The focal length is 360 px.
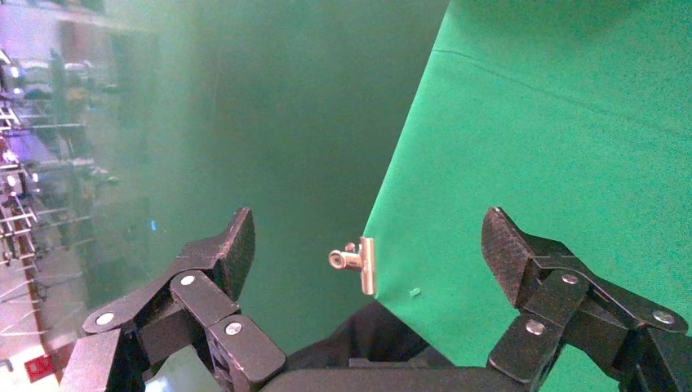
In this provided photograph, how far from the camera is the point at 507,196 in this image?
31.5 cm

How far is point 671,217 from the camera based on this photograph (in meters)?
0.249

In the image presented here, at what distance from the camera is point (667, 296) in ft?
0.857

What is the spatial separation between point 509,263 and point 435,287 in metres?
0.264

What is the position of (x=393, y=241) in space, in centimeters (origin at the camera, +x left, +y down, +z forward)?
(-5.3, 4.6, 40.1)

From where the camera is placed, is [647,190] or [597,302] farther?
[647,190]

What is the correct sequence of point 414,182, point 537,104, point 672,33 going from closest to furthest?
point 672,33, point 537,104, point 414,182

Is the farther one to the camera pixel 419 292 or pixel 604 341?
pixel 419 292

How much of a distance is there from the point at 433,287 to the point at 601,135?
8.28 inches

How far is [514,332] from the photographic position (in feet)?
0.270

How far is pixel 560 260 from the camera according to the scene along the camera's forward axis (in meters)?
0.116

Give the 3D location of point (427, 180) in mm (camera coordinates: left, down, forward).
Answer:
(-81, -20, 359)

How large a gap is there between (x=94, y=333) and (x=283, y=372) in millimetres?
50

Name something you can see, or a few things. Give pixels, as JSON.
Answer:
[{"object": "small metal clip", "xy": [359, 262]}]

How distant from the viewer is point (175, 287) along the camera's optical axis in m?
0.101

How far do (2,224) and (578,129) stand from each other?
11.039 feet

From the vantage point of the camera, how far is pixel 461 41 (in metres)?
0.308

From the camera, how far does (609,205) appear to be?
270 millimetres
